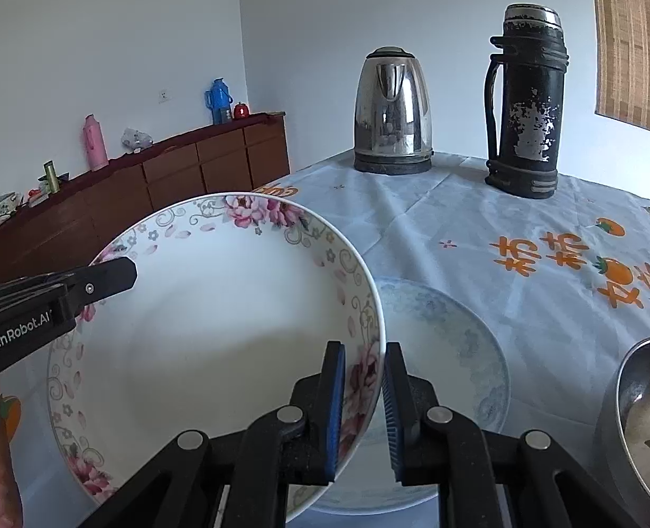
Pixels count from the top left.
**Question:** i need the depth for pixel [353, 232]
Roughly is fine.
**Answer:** 39 cm

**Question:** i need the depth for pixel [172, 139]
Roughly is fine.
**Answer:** 196 cm

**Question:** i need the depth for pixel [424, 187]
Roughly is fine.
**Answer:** 51 cm

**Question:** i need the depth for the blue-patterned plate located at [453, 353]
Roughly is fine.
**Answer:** 20 cm

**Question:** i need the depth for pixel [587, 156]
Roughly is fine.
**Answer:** 122 cm

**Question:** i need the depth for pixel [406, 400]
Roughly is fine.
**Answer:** 8 cm

